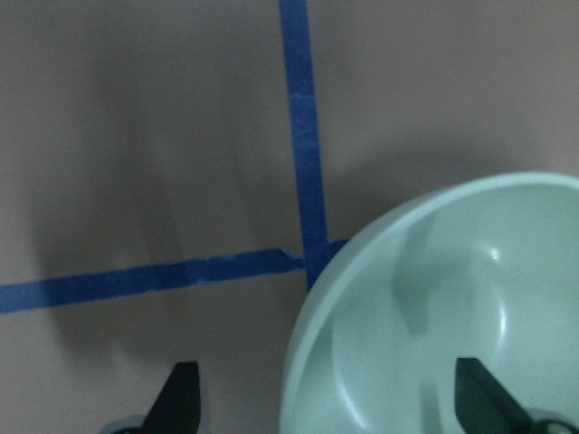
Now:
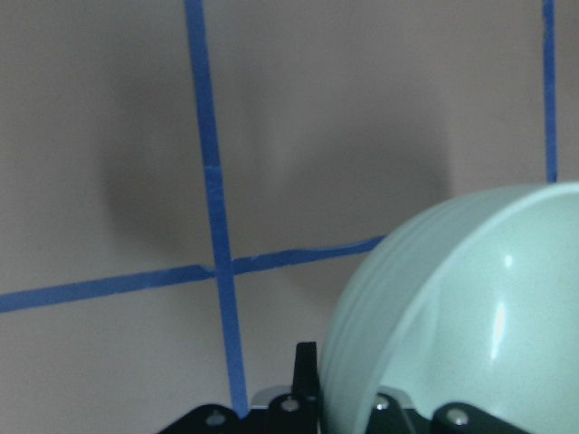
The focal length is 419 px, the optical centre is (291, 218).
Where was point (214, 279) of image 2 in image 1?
[302, 271]
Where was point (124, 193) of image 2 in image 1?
[167, 136]
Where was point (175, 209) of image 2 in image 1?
[244, 162]
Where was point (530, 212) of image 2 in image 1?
out of view
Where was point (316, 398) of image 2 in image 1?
on the gripper
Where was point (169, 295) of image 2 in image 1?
[235, 295]
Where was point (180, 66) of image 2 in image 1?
out of view
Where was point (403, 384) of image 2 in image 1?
out of view
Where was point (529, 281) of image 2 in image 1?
out of view
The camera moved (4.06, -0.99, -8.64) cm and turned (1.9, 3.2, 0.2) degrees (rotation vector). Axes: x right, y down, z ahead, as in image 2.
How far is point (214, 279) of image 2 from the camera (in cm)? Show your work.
Match in image 1: (302, 271)
Lens distortion: small
With the camera's turn undone = (302, 271) rotated by (-1.9, -3.2, -0.2) degrees = (279, 285)
Shift in x = 279 - 214 = 65 px
Pixels from centre = 279 - 291 = -12 px
Depth = (focal length · move right - pixels from centre · move ahead) / shift = (419 · 4.06 - (-12) · (-8.64)) / 65 = (1701.14 - 103.68) / 65 = 1597.46 / 65 = 24.6 cm
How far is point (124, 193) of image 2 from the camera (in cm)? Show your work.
Match in image 1: (167, 136)
Lens distortion: small
With the camera's turn undone = (167, 136) rotated by (-1.9, -3.2, -0.2) degrees = (142, 149)
Shift in y = 149 - 193 = -44 px
Pixels from centre = 149 - 218 = -69 px
Depth = (focal length · move down - pixels from centre · move ahead) / shift = (419 · (-0.99) - (-69) · (-8.64)) / (-44) = (-414.81 - 596.16) / (-44) = -1010.97 / (-44) = 23.0 cm
